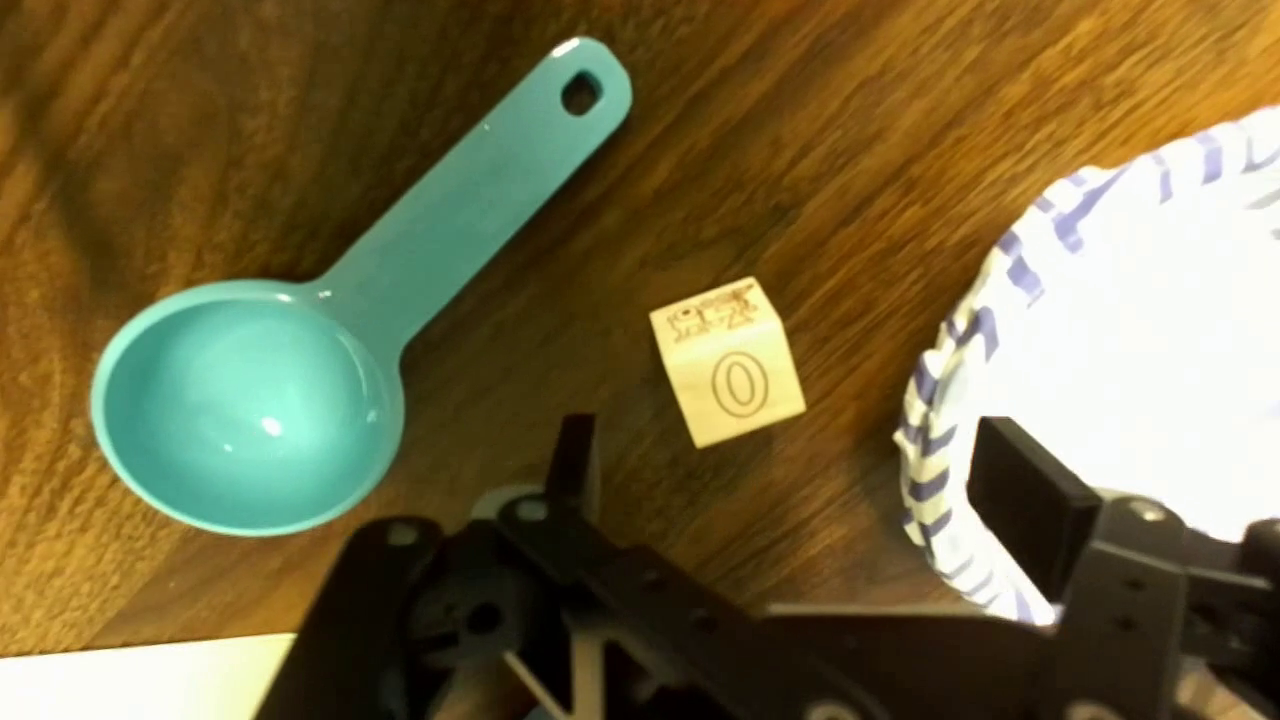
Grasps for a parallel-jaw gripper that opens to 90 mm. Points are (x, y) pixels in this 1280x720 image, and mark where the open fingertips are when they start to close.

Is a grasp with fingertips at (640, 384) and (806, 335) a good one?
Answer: Yes

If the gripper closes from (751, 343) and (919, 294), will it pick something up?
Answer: No

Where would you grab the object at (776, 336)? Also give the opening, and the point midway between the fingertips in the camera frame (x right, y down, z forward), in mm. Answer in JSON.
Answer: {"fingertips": [[630, 384], [810, 317]], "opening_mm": 53, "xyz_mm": [21, -3, 204]}

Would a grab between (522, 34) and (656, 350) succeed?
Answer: No

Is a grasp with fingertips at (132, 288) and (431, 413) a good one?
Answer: Yes

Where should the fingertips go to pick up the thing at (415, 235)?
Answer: [[147, 242], [447, 408]]

